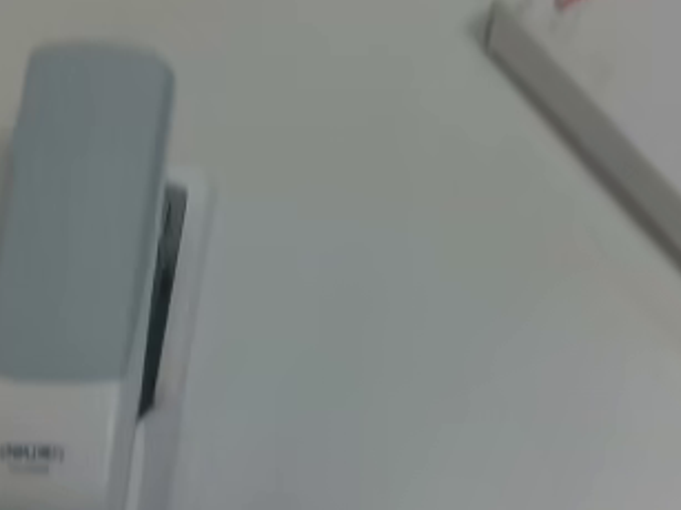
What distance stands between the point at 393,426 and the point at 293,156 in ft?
0.332

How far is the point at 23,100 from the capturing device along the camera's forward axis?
367 mm

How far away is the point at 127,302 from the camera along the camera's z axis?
0.348m

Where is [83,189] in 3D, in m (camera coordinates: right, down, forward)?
(-0.066, -0.017, 0.358)

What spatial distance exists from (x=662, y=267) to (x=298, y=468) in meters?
0.133

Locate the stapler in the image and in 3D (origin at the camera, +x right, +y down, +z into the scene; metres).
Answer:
(74,315), at (-0.066, 0.015, 0.346)

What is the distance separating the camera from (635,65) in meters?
0.426

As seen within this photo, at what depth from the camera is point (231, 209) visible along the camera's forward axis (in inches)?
17.11

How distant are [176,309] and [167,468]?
50 mm

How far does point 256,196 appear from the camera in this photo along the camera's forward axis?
438mm

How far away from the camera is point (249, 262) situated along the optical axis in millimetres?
425

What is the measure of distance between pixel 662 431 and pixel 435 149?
0.392 feet

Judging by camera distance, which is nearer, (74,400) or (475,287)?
(74,400)

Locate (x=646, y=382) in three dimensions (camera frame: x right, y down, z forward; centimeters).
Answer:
(9.3, 3.9, 40.5)

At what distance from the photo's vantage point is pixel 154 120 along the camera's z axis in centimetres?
36.4

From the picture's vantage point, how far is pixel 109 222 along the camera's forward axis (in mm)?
355

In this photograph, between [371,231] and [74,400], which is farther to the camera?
[371,231]
